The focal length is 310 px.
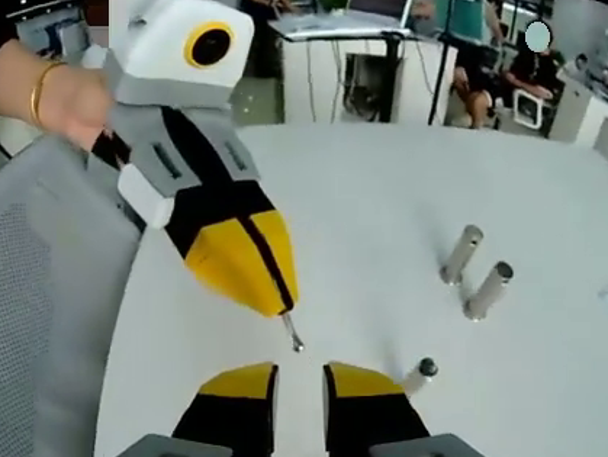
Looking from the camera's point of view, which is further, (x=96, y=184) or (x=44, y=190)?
(x=96, y=184)

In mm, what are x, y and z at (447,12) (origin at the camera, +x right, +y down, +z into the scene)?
(829, -1203, 1267)

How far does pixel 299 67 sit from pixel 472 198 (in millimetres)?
1755

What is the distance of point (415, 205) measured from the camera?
377mm

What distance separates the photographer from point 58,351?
20.9cm

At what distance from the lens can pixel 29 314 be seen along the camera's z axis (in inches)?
7.42

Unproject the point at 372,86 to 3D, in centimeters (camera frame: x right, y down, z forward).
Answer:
(62.4, -126.5, 249.5)

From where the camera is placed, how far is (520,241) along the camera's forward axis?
1.089 feet

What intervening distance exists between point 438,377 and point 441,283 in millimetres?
102

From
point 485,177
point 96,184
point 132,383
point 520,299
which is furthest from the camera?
point 485,177

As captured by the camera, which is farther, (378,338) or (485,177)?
(485,177)

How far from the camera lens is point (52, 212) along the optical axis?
235 mm

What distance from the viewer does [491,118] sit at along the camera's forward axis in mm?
2012

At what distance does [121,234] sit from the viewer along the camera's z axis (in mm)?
310

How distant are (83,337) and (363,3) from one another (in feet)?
2.932

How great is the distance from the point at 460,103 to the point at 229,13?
8.267 feet

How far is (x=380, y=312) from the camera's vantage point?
264 mm
